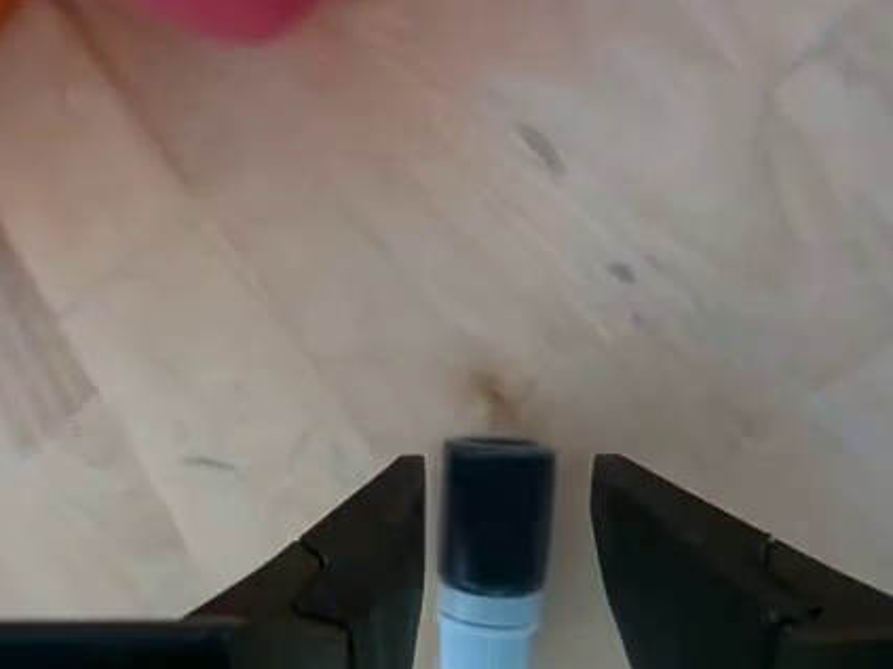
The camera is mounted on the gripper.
1. how far from the white cap located at <469, 657> are the gripper tips right now
Report lengths in inches. Return JSON.
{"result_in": 1.1}
2. How far left or right, up or down, and forward or back must the fingertips move to reach the small bottle located at <497, 518> in inches? Return JSON. Count right and up and forward as positive.
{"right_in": -0.1, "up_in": -0.2, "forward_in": -0.2}
